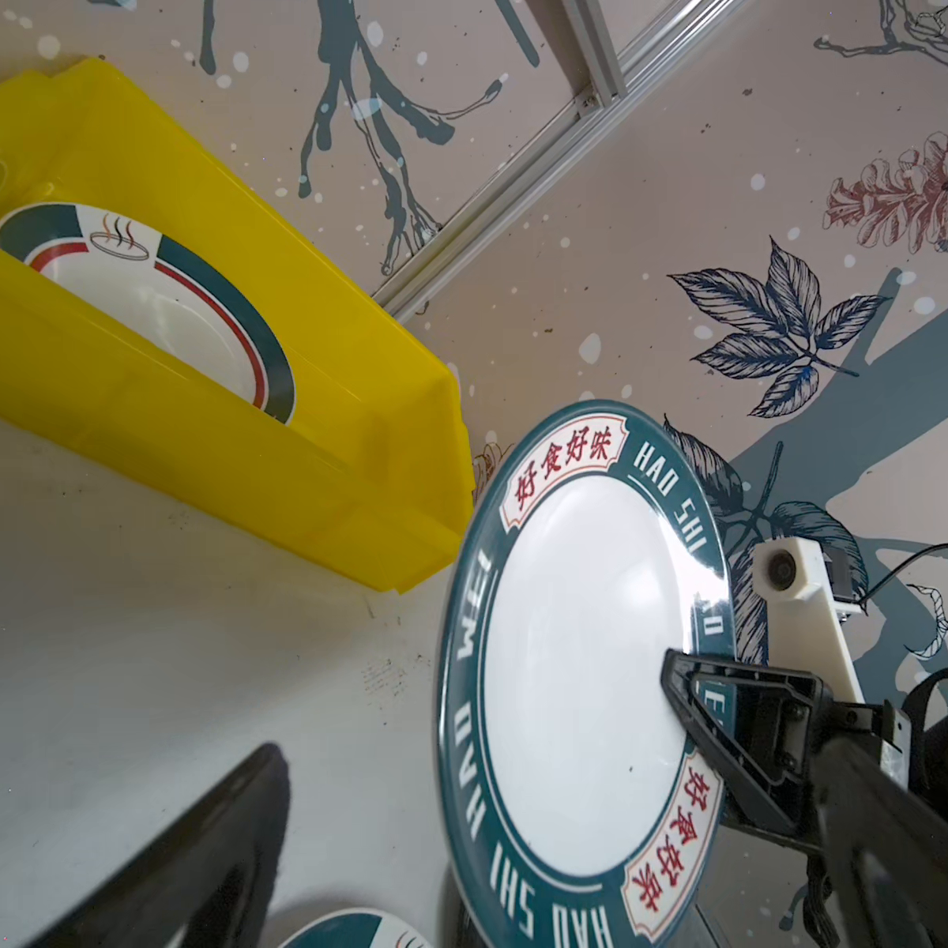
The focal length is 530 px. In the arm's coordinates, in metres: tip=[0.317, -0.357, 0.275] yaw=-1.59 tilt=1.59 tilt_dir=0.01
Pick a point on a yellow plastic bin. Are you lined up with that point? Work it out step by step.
Yellow plastic bin: pixel (351, 485)
Going straight down, the gripper lands: left of the image
Error right in the image ≈ -0.021 m (measured parallel to the ground, though from here the point appears right of the landing spot)
Error up in the image ≈ 0.267 m
Image right, in the arm's axes = (cos(yaw), sin(yaw)) = (cos(-1.59), sin(-1.59)) = (-0.019, -1.000)
Image up, in the arm's axes = (-sin(yaw), cos(yaw)) = (1.000, -0.019)
Move = error right × image right + error up × image up = -0.021 × (-0.019, -1.000) + 0.267 × (1.000, -0.019) = (0.267, 0.016) m
New position = tip + move = (0.317, -0.357) + (0.267, 0.016) = (0.584, -0.341) m
Length of the move = √(0.267² + 0.016²) = 0.267 m
Lined up (within 0.02 m)? 0.267 ≥ 0.02, so no
